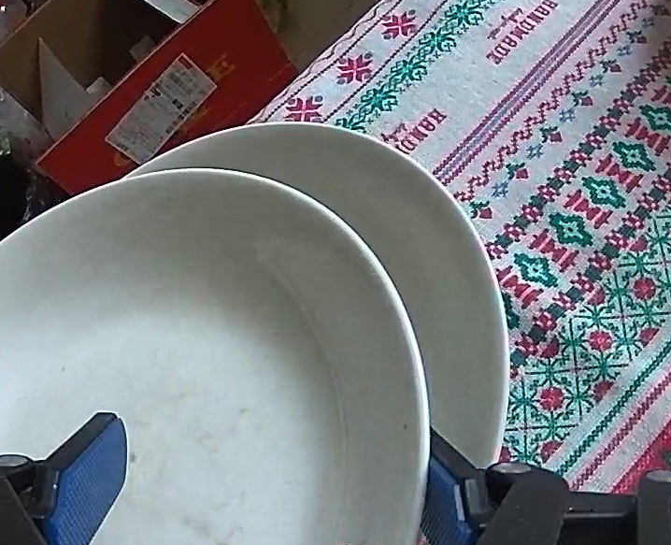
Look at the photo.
Prompt: how far is the plate at [378, 182] from the point at [143, 306] in real life
Tell me briefly.
Response: 0.076 m or so.

Prompt: How far away from the viewer does the plate at [378, 182] sit? Answer in a sentence.
Response: That's 0.202 m.

Prompt: How do the point at [342, 494] and the point at [79, 334] compare, which is closer to the camera? Tell me briefly.
Response: The point at [342, 494], it seems.

Prompt: Can you tell me which is farther away, the point at [119, 293] or the point at [251, 437]? Answer in a sentence.
Response: The farther one is the point at [119, 293].

Prompt: How far into the scene is the point at [143, 306], counting from the camera? Tell me briefly.
Response: Depth: 0.188 m.

Prompt: Tell me how far into the scene the point at [596, 249] sits, measured from the camera. Tell me briefly.
Response: Roughly 0.205 m from the viewpoint.

